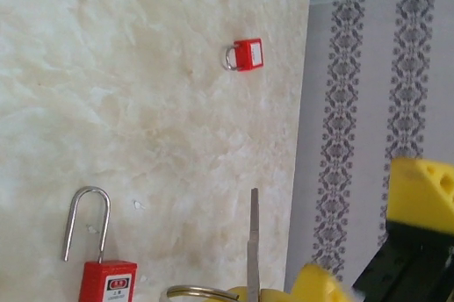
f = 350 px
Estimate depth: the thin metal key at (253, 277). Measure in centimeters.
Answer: 8.6 cm
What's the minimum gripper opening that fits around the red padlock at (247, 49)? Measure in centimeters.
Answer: 3.8 cm
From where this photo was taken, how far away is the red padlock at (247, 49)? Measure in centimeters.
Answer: 44.9 cm
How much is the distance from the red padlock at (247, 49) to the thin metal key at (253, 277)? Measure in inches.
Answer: 16.2 in
